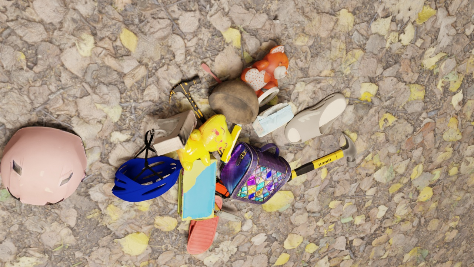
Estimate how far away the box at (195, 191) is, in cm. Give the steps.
Edges: (198, 159), (195, 220)
Actual size: about 21.1 cm
Size in pixels = sqrt((198 - 195)^2 + (220 - 159)^2) = 61 px
Focal length: about 340 px
Depth = focal length * actual size / size in pixels = 340 * 21.1 / 61 = 117.6 cm
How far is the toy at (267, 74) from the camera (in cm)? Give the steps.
Edges: (241, 80), (284, 47)
Actual size: about 17.4 cm
Size in pixels = sqrt((284 - 241)^2 + (80 - 47)^2) = 54 px
Depth = focal length * actual size / size in pixels = 340 * 17.4 / 54 = 109.6 cm
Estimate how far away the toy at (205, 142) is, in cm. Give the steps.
Edges: (179, 160), (228, 130)
Actual size: about 18.4 cm
Size in pixels = sqrt((228 - 179)^2 + (160 - 130)^2) = 57 px
Depth = focal length * actual size / size in pixels = 340 * 18.4 / 57 = 109.8 cm
